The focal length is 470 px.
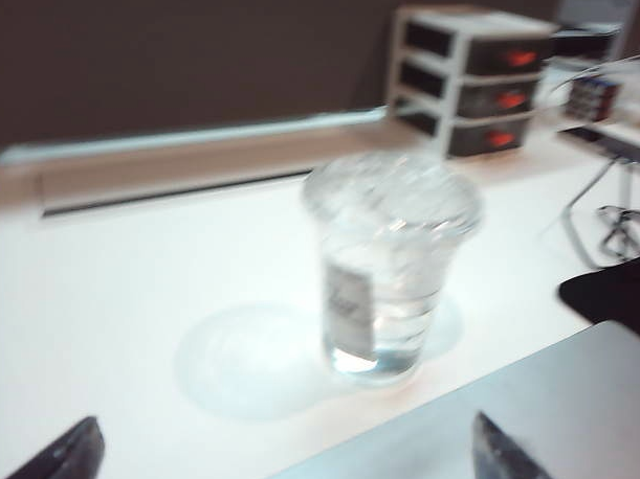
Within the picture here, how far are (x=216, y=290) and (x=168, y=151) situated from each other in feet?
0.895

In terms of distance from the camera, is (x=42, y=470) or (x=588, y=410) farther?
(x=588, y=410)

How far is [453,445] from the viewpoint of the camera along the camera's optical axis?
23.6 centimetres

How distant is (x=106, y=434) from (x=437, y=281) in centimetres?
18.7

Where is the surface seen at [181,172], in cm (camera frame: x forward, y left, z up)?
(52.5, 15.1, 7.4)

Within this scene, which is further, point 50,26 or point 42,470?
point 50,26

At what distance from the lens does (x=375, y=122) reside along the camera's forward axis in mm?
705

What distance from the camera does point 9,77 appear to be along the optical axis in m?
0.477

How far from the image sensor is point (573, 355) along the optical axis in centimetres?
29.3

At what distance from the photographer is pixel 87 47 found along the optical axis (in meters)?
0.494

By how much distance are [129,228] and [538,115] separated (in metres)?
0.670

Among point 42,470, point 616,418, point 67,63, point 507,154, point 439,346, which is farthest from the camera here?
point 507,154

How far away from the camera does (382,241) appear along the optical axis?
218mm

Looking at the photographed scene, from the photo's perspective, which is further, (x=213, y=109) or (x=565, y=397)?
(x=213, y=109)

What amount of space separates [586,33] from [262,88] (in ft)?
3.658

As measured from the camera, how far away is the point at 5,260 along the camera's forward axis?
37.5 centimetres

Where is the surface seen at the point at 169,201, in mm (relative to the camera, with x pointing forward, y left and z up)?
(468, 147, 37)

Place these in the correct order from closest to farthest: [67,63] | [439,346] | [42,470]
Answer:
[42,470], [439,346], [67,63]

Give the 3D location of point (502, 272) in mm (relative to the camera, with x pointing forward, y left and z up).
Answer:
(401, -155, -28)

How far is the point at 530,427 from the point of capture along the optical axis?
247 mm

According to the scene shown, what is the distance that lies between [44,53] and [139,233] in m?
0.222

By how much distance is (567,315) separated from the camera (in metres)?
0.358

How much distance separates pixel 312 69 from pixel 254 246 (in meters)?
0.310
